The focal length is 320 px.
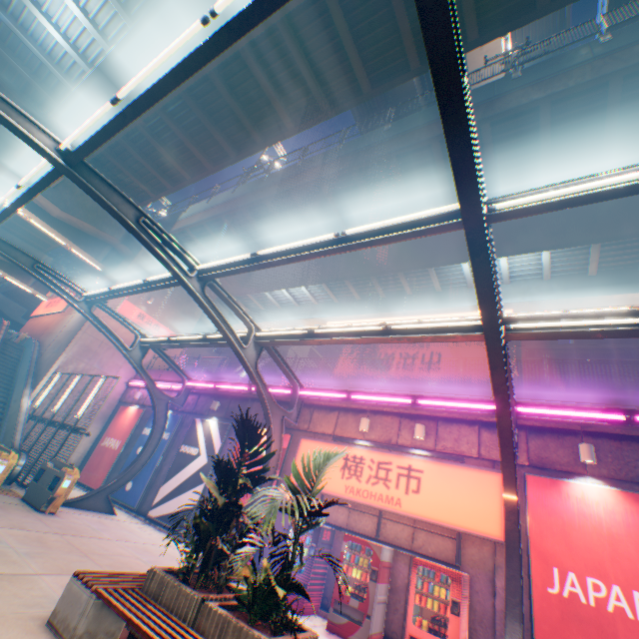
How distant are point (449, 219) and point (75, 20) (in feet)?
54.9

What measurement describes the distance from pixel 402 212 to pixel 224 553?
48.9 ft

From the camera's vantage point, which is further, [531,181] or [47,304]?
[47,304]

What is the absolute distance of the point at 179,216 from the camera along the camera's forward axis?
22875 millimetres

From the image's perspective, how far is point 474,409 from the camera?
9.03 metres

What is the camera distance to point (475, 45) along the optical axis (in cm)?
977

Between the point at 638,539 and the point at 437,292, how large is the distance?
13.8 metres

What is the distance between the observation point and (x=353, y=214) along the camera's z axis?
16.6 m

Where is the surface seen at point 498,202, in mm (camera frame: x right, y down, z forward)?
(2818, -1845, 5023)

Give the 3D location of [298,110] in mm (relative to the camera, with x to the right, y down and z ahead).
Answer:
(-884, -8613, 13156)

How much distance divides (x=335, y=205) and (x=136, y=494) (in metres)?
16.9

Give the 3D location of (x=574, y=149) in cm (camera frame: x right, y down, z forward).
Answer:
(922, -615, 1155)

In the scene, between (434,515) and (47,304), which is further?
(47,304)

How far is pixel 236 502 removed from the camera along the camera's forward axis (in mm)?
5066

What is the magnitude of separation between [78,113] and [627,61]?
20176 mm

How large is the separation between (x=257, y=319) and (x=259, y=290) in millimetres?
4955

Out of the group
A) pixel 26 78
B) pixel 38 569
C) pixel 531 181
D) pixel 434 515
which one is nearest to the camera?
pixel 38 569

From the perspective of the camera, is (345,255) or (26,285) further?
(26,285)

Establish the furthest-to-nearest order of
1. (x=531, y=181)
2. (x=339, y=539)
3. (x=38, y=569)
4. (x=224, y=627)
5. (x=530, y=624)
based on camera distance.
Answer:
1. (x=531, y=181)
2. (x=339, y=539)
3. (x=530, y=624)
4. (x=38, y=569)
5. (x=224, y=627)

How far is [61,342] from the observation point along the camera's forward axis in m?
19.5

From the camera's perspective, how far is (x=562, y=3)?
861cm

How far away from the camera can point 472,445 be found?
938 centimetres

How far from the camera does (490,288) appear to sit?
17.6ft
